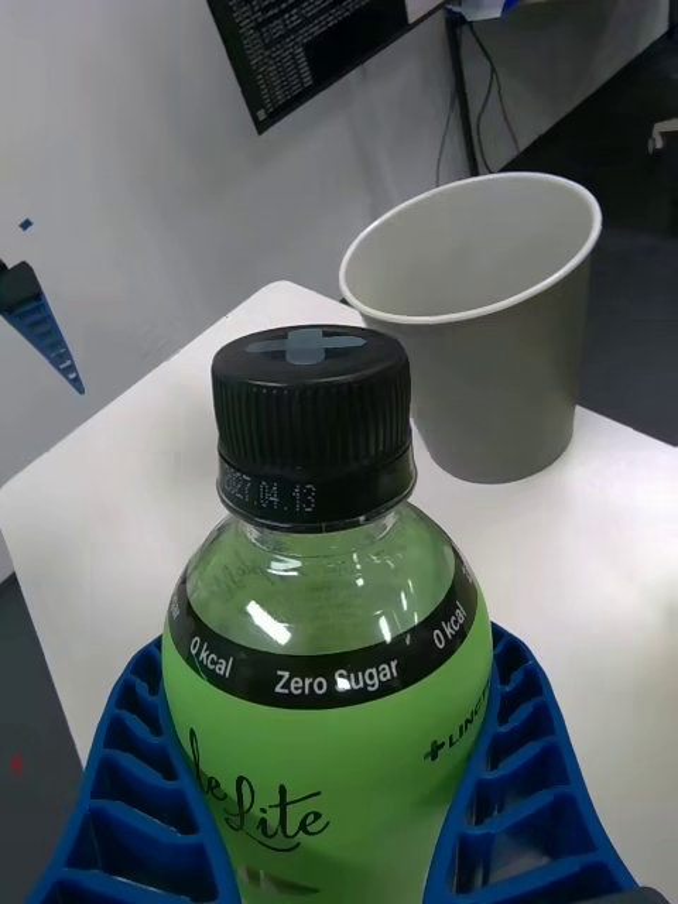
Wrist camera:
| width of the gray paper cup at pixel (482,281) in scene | 18.5 centimeters |
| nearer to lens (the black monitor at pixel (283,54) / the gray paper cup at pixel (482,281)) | The gray paper cup |
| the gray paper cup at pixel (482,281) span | 27.5 centimeters |
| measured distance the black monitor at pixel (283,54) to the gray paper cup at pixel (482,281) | 117.4 centimeters |
